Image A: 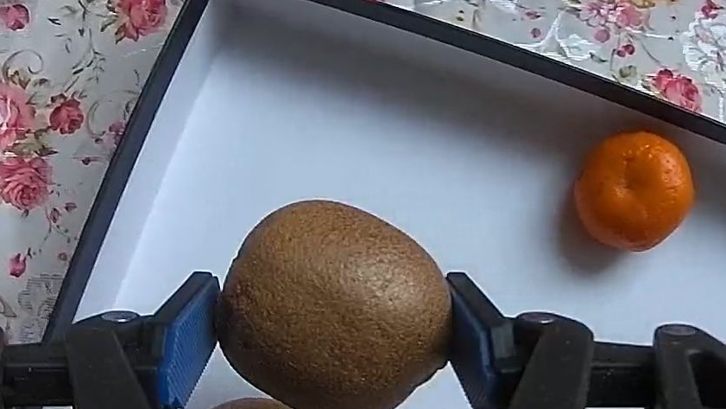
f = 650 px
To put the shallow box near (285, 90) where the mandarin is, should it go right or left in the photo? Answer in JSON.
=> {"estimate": "right"}
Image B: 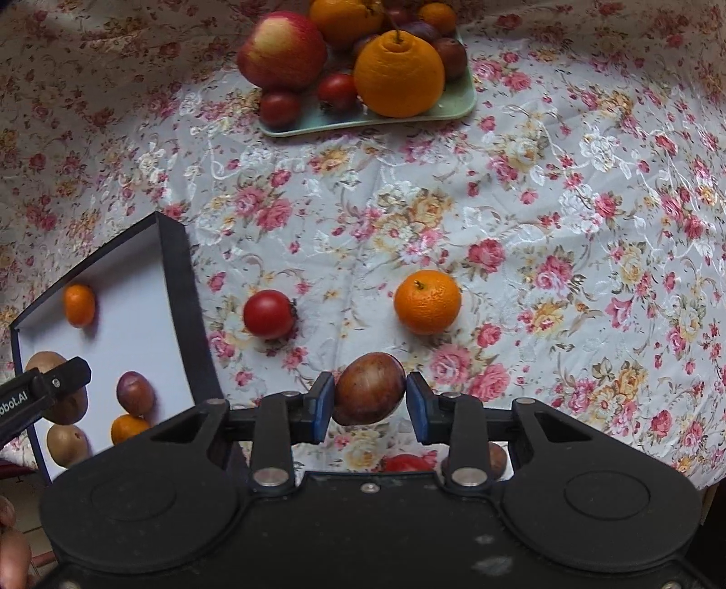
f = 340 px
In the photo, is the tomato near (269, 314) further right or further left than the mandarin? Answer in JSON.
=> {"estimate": "left"}
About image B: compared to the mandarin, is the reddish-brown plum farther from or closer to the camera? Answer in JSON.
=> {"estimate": "closer"}
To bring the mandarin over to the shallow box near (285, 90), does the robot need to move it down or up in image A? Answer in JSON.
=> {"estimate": "up"}
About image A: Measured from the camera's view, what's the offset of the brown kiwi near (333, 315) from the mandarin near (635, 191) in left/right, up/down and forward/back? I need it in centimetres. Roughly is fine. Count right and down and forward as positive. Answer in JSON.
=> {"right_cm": -10, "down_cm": 2, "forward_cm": -8}
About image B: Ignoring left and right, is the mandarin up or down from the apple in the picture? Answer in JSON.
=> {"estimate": "down"}
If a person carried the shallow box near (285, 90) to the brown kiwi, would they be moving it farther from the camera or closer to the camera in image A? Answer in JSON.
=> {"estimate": "closer"}
